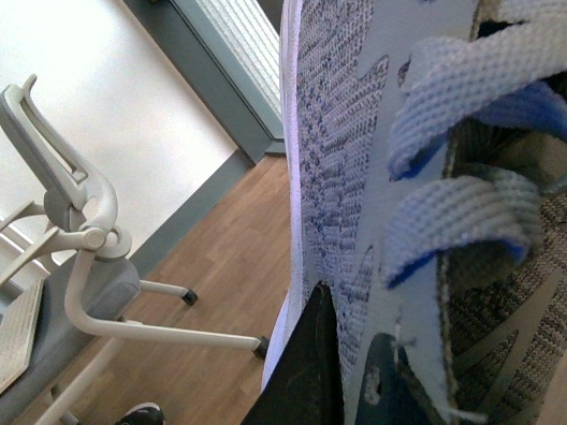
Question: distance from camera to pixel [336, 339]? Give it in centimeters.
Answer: Depth: 7.8 cm.

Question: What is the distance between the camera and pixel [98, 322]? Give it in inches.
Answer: Pixel [98, 322] sits about 32.4 in away.

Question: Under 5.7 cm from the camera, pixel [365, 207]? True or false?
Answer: false

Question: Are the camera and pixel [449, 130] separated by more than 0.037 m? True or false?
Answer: true

